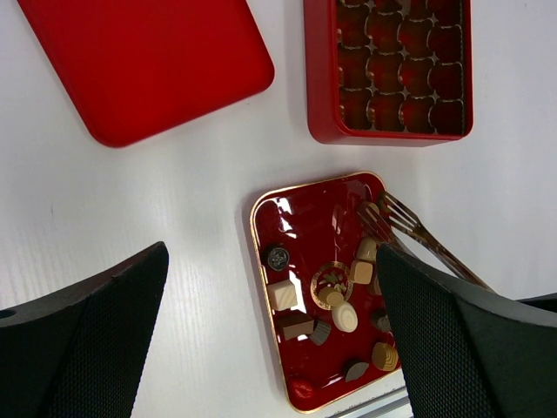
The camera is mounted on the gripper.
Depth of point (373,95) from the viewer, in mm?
359 mm
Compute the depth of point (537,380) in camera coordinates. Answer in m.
0.06 m
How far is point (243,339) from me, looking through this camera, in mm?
351 mm
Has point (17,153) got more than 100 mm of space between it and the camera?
yes
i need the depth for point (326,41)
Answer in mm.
329 mm
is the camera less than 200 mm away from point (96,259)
no
